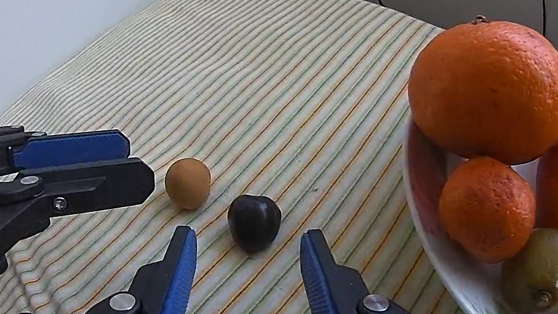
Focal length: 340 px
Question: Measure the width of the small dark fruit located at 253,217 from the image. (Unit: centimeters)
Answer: 2.3cm

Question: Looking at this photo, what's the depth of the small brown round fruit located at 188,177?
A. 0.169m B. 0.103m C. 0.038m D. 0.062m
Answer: A.

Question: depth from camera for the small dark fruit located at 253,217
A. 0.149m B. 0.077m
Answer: A.

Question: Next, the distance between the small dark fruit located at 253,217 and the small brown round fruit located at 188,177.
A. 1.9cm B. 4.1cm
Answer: B.

